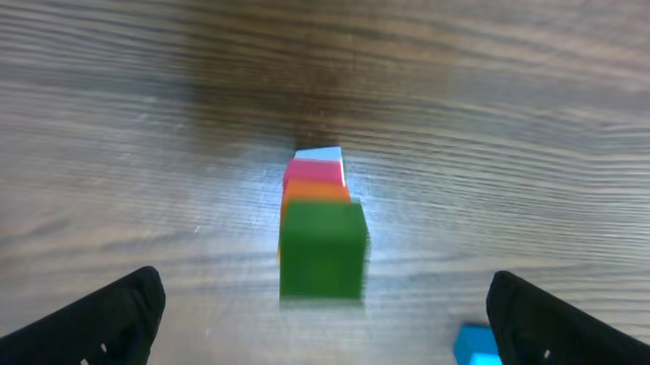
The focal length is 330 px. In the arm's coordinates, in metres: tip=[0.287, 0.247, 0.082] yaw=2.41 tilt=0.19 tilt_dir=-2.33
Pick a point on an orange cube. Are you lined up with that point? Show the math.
Orange cube: at (316, 190)
Where the gripper would land: (324, 287)
Gap right in the image: about -0.003 m
Gap up in the image: about 0.019 m
Image right, in the arm's axes = (cos(yaw), sin(yaw)) = (cos(2.41), sin(2.41)) = (-0.744, 0.668)
Image up, in the arm's axes = (-sin(yaw), cos(yaw)) = (-0.668, -0.744)
Move = gap right * image right + gap up * image up = -0.003 * (-0.744, 0.668) + 0.019 * (-0.668, -0.744) = (-0.010, -0.016) m
New position = tip + move = (0.287, 0.247) + (-0.010, -0.016) = (0.277, 0.231) m
Length of the move = sqrt((-0.010)^2 + (-0.016)^2) = 0.019 m
Lined up (within 0.02 m)? 0.019 < 0.02, so yes
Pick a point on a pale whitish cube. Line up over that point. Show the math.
Pale whitish cube: at (320, 155)
Where the gripper would land: (324, 287)
Gap right in the image: about -0.003 m
Gap up in the image: about 0.021 m
Image right, in the arm's axes = (cos(yaw), sin(yaw)) = (cos(2.41), sin(2.41)) = (-0.744, 0.668)
Image up, in the arm's axes = (-sin(yaw), cos(yaw)) = (-0.668, -0.744)
Move = gap right * image right + gap up * image up = -0.003 * (-0.744, 0.668) + 0.021 * (-0.668, -0.744) = (-0.012, -0.018) m
New position = tip + move = (0.287, 0.247) + (-0.012, -0.018) = (0.275, 0.229) m
Length of the move = sqrt((-0.012)^2 + (-0.018)^2) = 0.022 m
Already lined up (within 0.02 m)? 0.022 >= 0.02, so no
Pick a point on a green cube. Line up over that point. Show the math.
Green cube: at (322, 251)
Where the gripper would land: (324, 287)
Gap right in the image: about -0.001 m
Gap up in the image: about 0.014 m
Image right, in the arm's axes = (cos(yaw), sin(yaw)) = (cos(2.41), sin(2.41)) = (-0.744, 0.668)
Image up, in the arm's axes = (-sin(yaw), cos(yaw)) = (-0.668, -0.744)
Move = gap right * image right + gap up * image up = -0.001 * (-0.744, 0.668) + 0.014 * (-0.668, -0.744) = (-0.009, -0.011) m
New position = tip + move = (0.287, 0.247) + (-0.009, -0.011) = (0.278, 0.236) m
Length of the move = sqrt((-0.009)^2 + (-0.011)^2) = 0.014 m
Already lined up (within 0.02 m)? 0.014 < 0.02, so yes
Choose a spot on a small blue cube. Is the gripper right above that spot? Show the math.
Small blue cube: at (474, 344)
Where the gripper would land: (324, 287)
Gap right in the image: about 0.101 m
Gap up in the image: about -0.105 m
Image right, in the arm's axes = (cos(yaw), sin(yaw)) = (cos(2.41), sin(2.41)) = (-0.744, 0.668)
Image up, in the arm's axes = (-sin(yaw), cos(yaw)) = (-0.668, -0.744)
Move = gap right * image right + gap up * image up = 0.101 * (-0.744, 0.668) + (-0.105) * (-0.668, -0.744) = (-0.005, 0.146) m
New position = tip + move = (0.287, 0.247) + (-0.005, 0.146) = (0.282, 0.393) m
Length of the move = sqrt((-0.005)^2 + 0.146^2) = 0.146 m
Lined up (within 0.02 m)? 0.146 >= 0.02, so no
